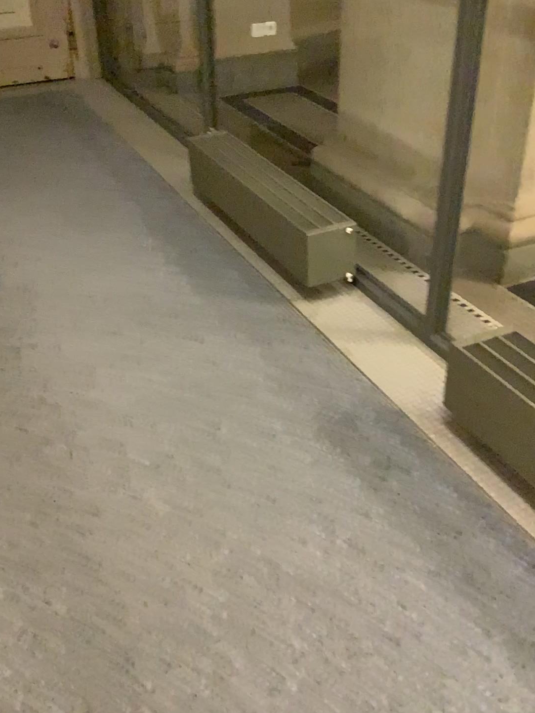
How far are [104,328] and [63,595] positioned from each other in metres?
1.15

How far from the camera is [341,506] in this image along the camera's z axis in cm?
197

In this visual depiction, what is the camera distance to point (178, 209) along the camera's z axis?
360cm

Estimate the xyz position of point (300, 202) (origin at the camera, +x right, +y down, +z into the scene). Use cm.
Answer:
(12, -57, 291)

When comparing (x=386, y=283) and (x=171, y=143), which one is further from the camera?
(x=171, y=143)

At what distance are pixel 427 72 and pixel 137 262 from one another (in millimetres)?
1318

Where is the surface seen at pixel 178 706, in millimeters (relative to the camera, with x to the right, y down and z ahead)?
(-170, 669, 1520)

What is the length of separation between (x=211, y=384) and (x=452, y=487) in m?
0.80

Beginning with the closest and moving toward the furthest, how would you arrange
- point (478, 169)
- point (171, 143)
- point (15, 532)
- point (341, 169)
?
point (15, 532)
point (478, 169)
point (341, 169)
point (171, 143)

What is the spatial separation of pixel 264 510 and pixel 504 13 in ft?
6.00

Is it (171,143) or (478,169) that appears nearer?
(478,169)

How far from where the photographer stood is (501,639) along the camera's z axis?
5.33 ft

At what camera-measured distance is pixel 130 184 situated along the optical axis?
3.88 metres

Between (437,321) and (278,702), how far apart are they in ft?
4.83

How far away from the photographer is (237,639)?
1.64 m

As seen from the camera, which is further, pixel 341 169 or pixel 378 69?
pixel 341 169

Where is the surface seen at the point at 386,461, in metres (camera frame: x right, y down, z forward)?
(0.32, 0.28, 2.10)

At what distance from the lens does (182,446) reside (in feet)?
7.12

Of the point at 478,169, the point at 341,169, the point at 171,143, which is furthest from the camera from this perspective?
the point at 171,143

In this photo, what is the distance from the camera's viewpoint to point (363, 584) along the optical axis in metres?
1.76

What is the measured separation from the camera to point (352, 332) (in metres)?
2.65

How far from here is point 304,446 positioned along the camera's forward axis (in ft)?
7.09

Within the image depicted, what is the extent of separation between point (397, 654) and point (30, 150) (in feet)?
11.8
